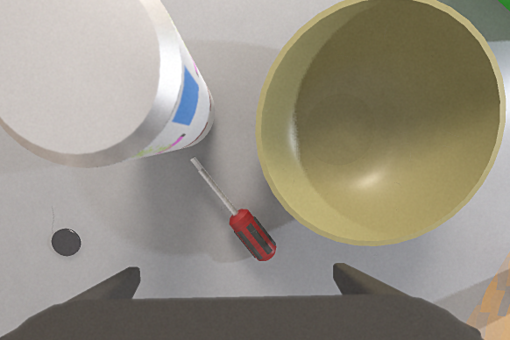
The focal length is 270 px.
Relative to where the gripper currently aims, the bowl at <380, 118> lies 10 cm right and 7 cm up.
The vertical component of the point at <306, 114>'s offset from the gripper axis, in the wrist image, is 7 cm up.
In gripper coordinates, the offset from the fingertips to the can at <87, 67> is 4 cm left, 7 cm up and 4 cm back.
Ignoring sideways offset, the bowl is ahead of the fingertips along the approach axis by 9 cm.
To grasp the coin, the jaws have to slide left.
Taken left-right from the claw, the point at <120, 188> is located 9 cm left.
